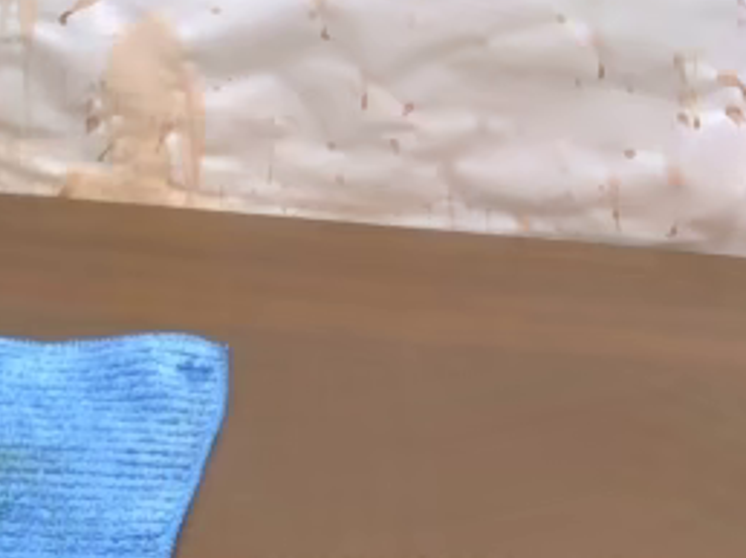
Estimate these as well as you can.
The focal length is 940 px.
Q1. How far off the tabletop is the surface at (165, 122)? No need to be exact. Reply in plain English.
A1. Measured up from the tabletop, the surface at (165, 122) is at 5 centimeters.

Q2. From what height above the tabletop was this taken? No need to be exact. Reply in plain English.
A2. The camera is 25 centimeters above the tabletop.

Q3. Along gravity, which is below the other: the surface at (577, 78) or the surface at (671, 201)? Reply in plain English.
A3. The one that's lower is the surface at (671, 201).

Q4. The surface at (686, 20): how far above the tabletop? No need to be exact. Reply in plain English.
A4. Relative to the tabletop, the height of the surface at (686, 20) is 15 centimeters.

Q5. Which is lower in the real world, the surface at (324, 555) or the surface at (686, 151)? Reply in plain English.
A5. The one that's lower is the surface at (324, 555).

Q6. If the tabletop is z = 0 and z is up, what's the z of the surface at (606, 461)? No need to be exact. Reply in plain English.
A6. Relative to the tabletop, the height of the surface at (606, 461) is 0 centimeters.

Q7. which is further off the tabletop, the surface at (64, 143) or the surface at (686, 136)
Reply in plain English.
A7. The one that's higher is the surface at (686, 136).

